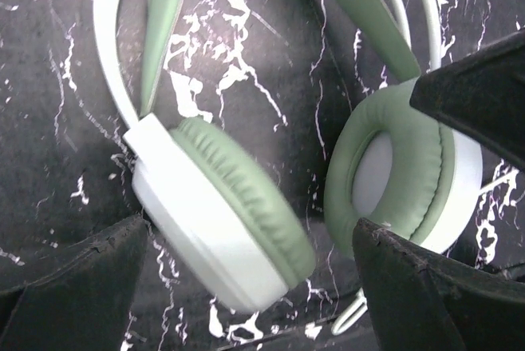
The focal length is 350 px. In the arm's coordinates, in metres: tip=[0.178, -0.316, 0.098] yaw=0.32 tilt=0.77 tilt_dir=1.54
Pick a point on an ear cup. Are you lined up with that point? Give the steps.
Ear cup: at (246, 189)
Where the gripper would land if lowered vertically: (248, 225)
Error right in the image: about -0.004 m
Error up in the image: about 0.018 m
Image right, in the arm's axes = (cos(yaw), sin(yaw)) = (cos(0.32), sin(0.32)) = (0.949, 0.315)
Image up, in the arm's axes = (-sin(yaw), cos(yaw)) = (-0.315, 0.949)
Move = error right * image right + error up * image up = -0.004 * (0.949, 0.315) + 0.018 * (-0.315, 0.949) = (-0.009, 0.016) m
Target = tip + move = (0.178, -0.316) + (-0.009, 0.016) = (0.169, -0.300) m
Length of the move = sqrt((-0.009)^2 + 0.016^2) = 0.018 m
Lined up (within 0.02 m)? 0.018 < 0.02, so yes
